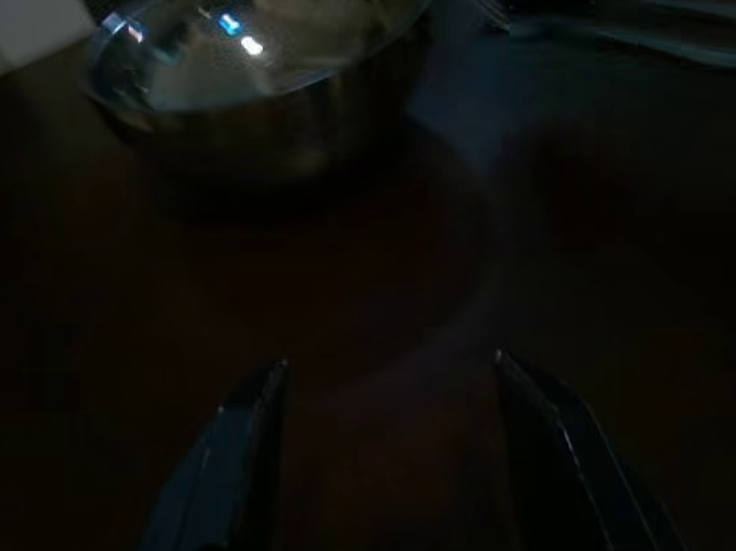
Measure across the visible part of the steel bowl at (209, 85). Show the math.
Real size ≈ 14.9 cm
Edge pixels: (85, 85), (412, 85)
Size in pixels = 412 − 85 = 327 px
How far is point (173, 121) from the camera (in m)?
0.211
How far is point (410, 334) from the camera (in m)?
0.196
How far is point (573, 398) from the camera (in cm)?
8.7
